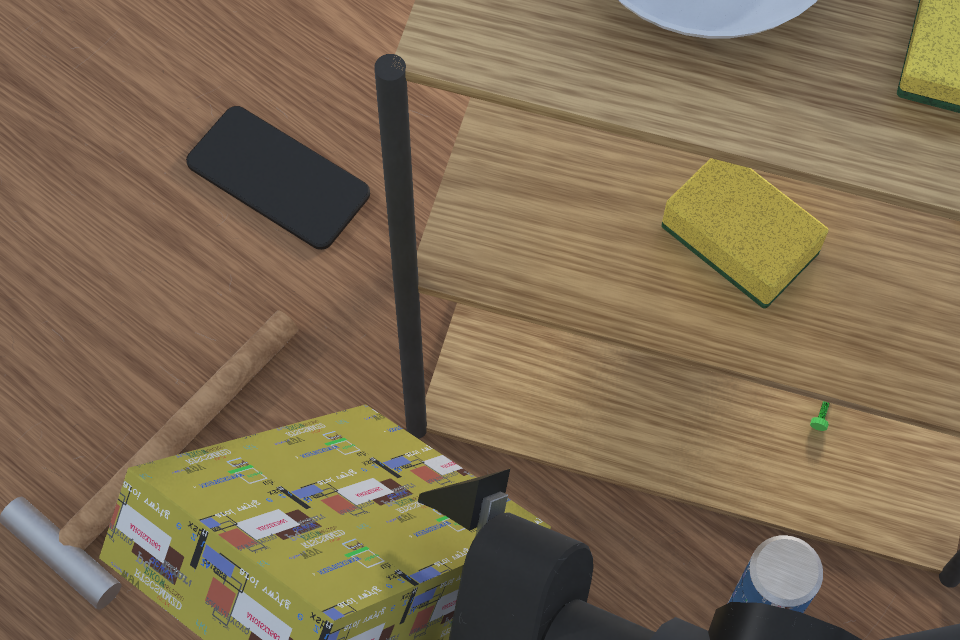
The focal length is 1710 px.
**Question:** depth check: the box at pixel (297, 534) vs the hammer, which is farther
**Answer:** hammer

**Question:** Would the phone make it through a 0.033m-wide passage? Answer yes or no.
**Answer:** No.

**Question:** In this picture, how far from the camera is the can, in meters?
**Answer:** 1.23

